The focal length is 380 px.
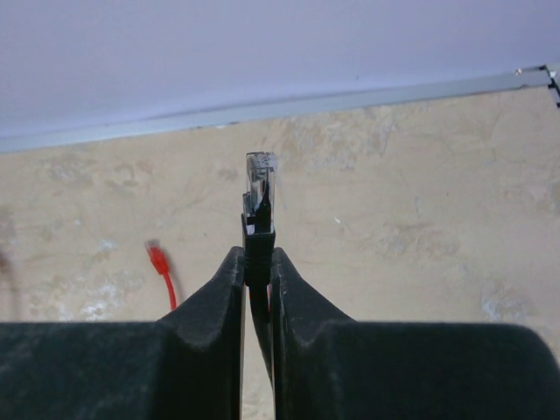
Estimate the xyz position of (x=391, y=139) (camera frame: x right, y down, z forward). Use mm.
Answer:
(132, -84, 460)

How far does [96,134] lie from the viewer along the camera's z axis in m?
0.472

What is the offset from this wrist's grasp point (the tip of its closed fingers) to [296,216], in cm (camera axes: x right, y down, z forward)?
(2.7, -2.1, 27.7)

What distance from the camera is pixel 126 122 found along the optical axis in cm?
47.9

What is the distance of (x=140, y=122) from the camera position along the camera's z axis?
479 mm

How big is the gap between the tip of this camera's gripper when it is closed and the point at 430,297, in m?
0.296

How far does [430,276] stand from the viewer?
0.397 meters

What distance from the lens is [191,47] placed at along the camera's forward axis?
404 mm

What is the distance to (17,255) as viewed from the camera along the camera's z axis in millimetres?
411

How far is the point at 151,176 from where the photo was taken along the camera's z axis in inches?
17.60

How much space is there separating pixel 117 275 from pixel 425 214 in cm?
34.2

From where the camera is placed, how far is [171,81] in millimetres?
445

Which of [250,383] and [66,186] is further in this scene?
[66,186]

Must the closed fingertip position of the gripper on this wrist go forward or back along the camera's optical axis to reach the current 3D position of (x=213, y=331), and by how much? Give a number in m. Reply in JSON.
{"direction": "back", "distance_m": 0.077}

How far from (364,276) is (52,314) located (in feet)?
1.085

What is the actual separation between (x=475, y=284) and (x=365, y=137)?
0.660 feet

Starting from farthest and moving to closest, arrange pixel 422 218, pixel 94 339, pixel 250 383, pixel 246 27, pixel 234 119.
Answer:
pixel 234 119 → pixel 422 218 → pixel 246 27 → pixel 250 383 → pixel 94 339

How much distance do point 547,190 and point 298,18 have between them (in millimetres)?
329

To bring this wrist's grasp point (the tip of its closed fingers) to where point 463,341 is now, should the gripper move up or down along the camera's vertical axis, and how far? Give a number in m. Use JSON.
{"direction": "up", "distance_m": 0.016}

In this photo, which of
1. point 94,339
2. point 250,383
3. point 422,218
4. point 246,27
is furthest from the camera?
point 422,218

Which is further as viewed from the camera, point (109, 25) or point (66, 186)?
point (66, 186)

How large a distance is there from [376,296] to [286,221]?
0.122 metres

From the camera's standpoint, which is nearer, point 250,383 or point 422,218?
point 250,383

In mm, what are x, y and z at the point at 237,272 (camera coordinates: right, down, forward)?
(-13, 19, 114)

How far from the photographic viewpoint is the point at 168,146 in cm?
46.2

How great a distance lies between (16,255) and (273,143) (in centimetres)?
32.2

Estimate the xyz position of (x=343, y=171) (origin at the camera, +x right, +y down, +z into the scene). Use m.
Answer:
(0.073, -0.045, 0.445)
